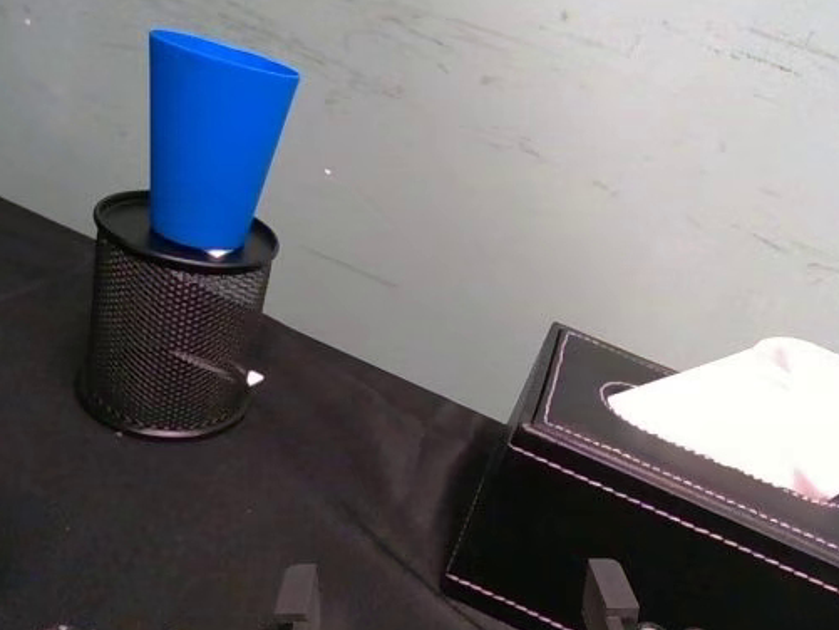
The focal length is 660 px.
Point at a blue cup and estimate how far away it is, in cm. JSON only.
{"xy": [221, 99], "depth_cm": 25.9}
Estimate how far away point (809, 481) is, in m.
0.28
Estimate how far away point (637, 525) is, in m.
0.25
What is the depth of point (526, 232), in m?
0.65
